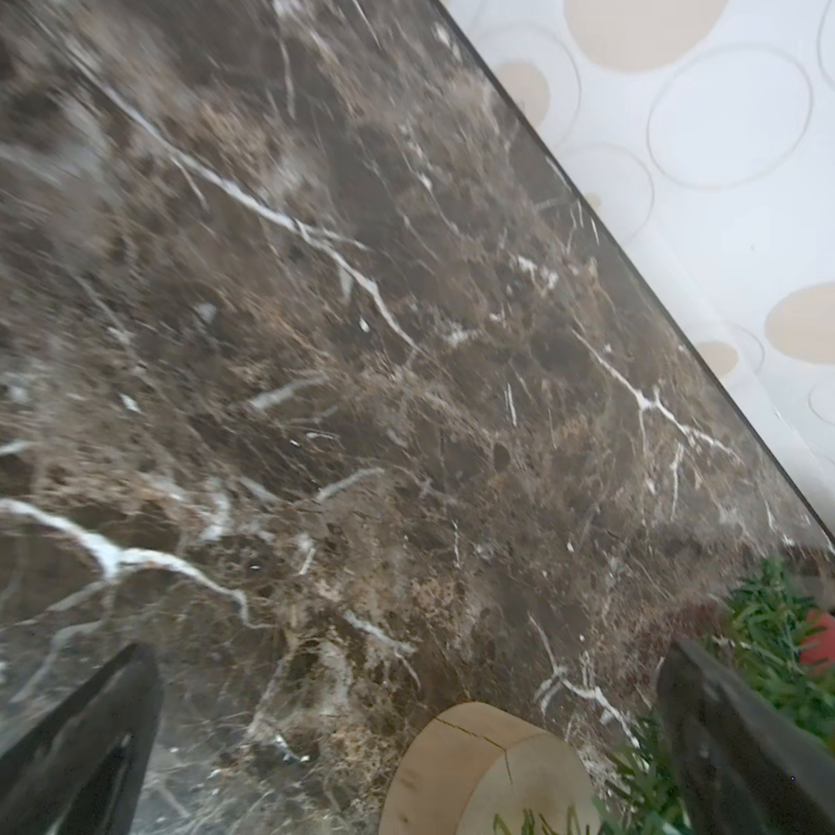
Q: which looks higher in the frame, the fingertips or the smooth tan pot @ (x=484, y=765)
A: the fingertips
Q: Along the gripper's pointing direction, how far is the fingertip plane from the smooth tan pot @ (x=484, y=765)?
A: approx. 6.9 centimetres
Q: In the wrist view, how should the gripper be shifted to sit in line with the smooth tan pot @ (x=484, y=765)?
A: 3.6 centimetres right, 16.1 centimetres down
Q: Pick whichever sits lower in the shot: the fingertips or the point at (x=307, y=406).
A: the fingertips
